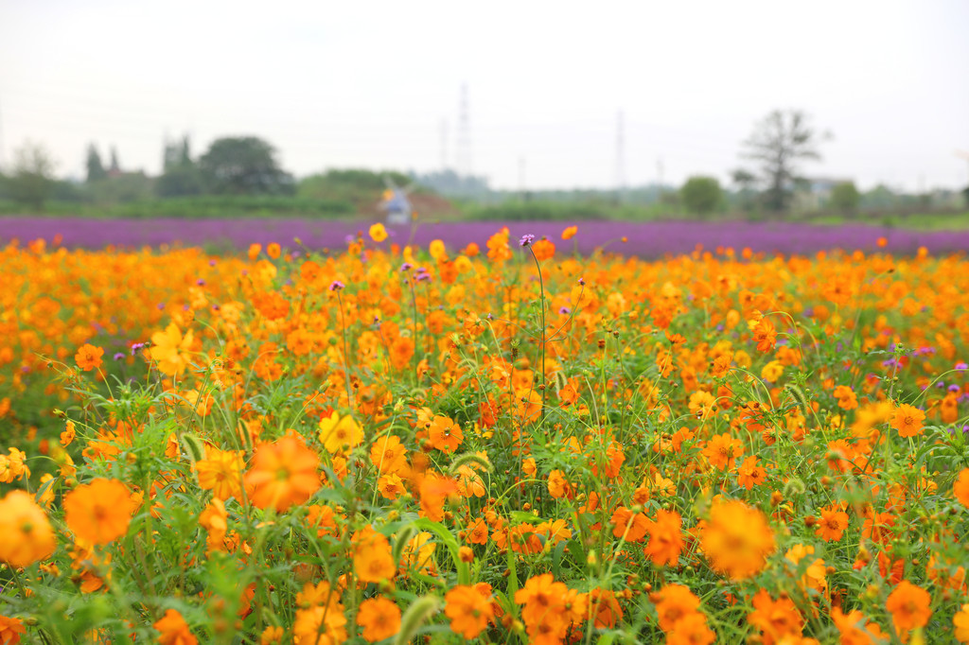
will need to grip the orange cosmos flower at x=737, y=539, how wide is it
(1) 1.9cm (2) 3.1cm (3) 1.1cm (4) 5.3cm
Answer: (4) 5.3cm
